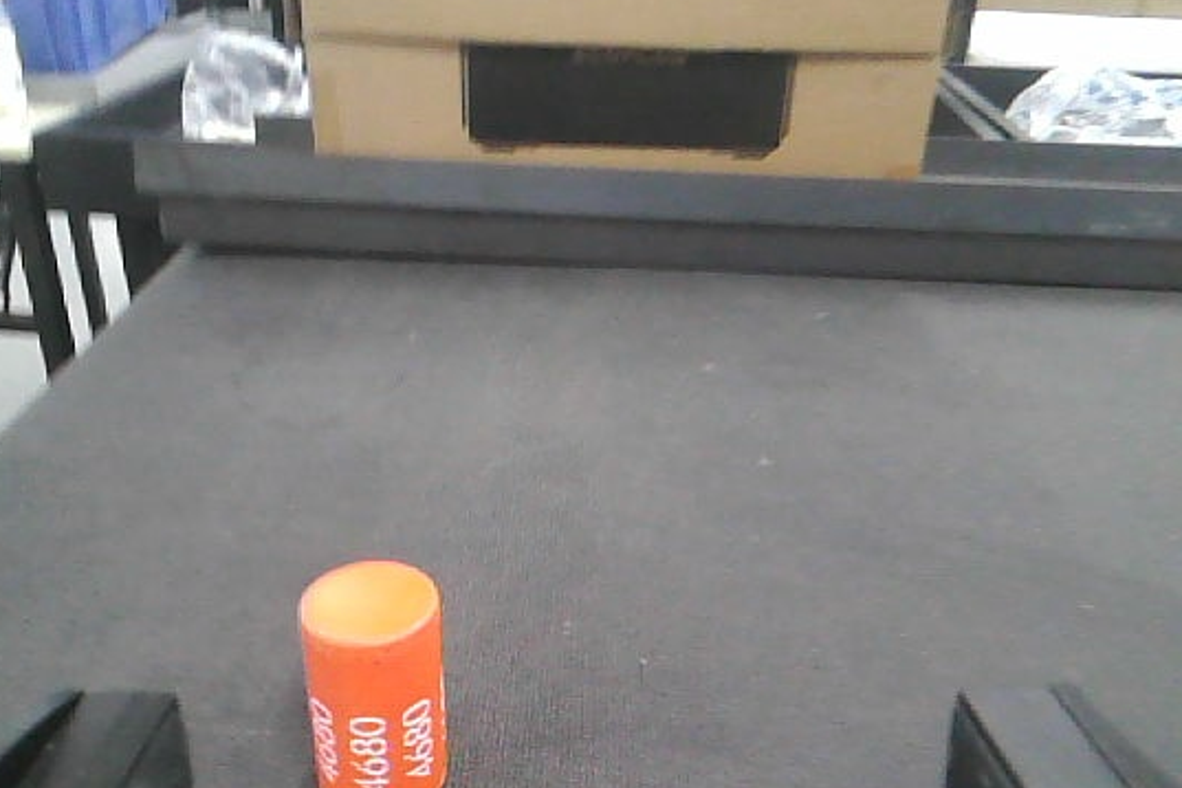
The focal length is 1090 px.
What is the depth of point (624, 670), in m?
0.450
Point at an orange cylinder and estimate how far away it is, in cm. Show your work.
Pixel: (370, 615)
Edge pixels: (310, 696), (444, 686)
Size in the image = √((444 − 310)² + (696 − 686)²) = 134 px
Physical size ≈ 4.4 cm
Distance from the camera = focal length × physical size ÷ size in the image = 1090 × 4.4 ÷ 134 = 35.8 cm
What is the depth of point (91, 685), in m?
0.436
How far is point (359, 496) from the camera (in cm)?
55.7
